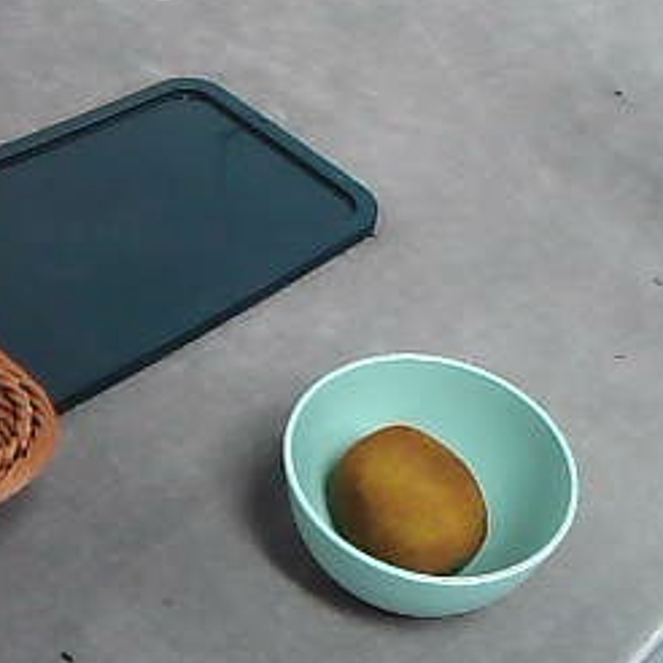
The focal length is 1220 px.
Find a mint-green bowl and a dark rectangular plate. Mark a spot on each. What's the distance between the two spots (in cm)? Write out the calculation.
Mint-green bowl: pixel (486, 419), depth: about 53.8 cm
Dark rectangular plate: pixel (109, 235), depth: about 62.1 cm
Offset across the image: about 20.7 cm
Depth offset = 62.1 - 53.8 = 8.3 cm
Straight-line distance = sqrt(offset across the image^2 + depth offset^2) = sqrt(20.7^2 + 8.3^2) = 22.3 cm
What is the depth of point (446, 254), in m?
0.674
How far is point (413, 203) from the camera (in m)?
0.703
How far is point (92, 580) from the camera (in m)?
0.479
